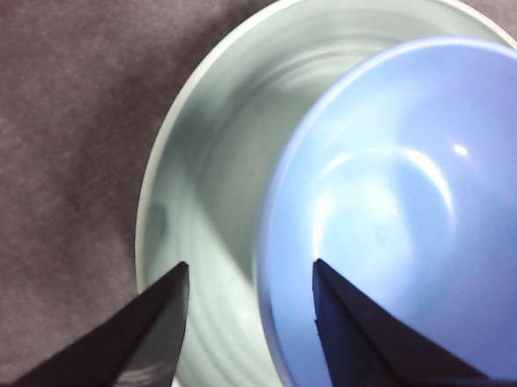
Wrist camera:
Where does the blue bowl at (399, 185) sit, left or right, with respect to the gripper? Right
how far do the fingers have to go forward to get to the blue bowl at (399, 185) Approximately 5cm
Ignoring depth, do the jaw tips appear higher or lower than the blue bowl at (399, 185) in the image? Lower
